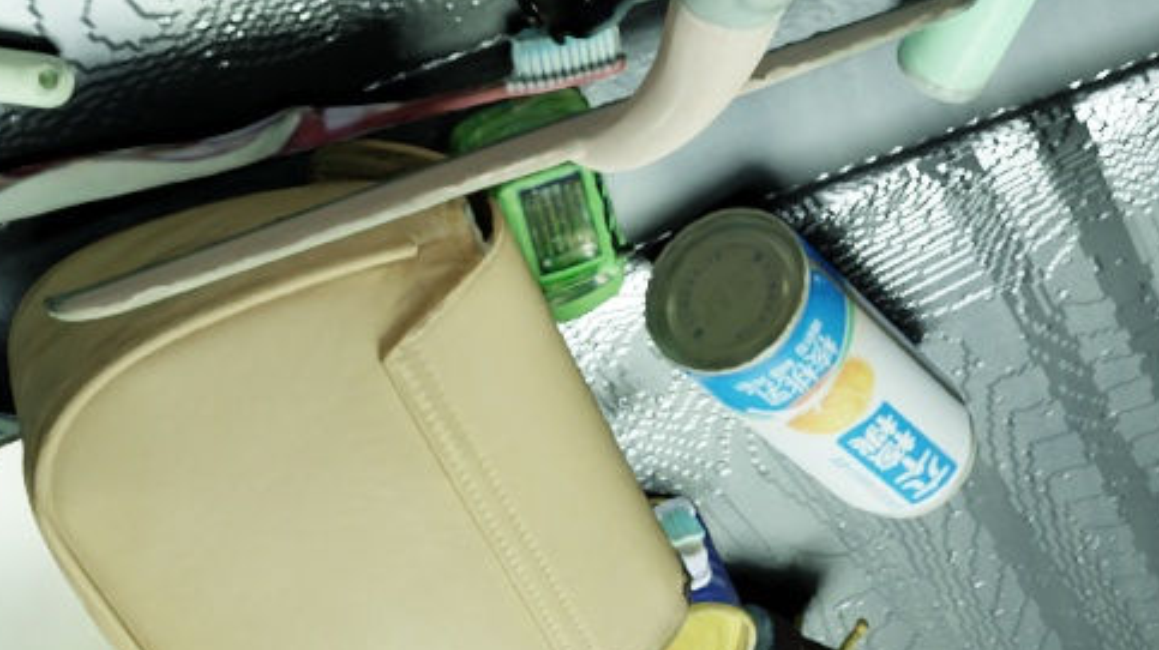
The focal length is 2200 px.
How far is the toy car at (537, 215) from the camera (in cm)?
61.2
